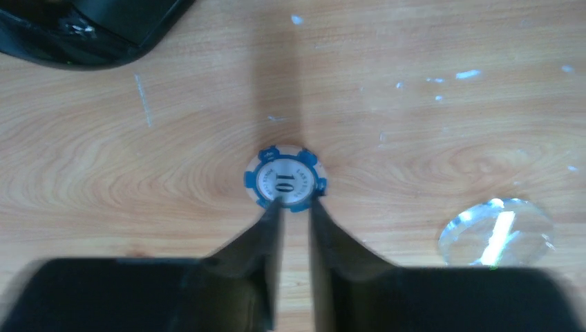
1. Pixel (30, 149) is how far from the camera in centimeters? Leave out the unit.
13.8
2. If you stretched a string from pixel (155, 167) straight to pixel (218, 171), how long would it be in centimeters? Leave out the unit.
3.0
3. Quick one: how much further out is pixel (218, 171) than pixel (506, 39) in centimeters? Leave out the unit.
3.4
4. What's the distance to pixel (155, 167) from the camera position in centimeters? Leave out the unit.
14.3
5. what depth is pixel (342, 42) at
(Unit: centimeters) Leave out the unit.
11.2
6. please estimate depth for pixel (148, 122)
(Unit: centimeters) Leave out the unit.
13.0
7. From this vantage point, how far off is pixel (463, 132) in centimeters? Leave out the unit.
13.3
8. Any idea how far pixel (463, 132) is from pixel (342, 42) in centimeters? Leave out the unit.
6.8
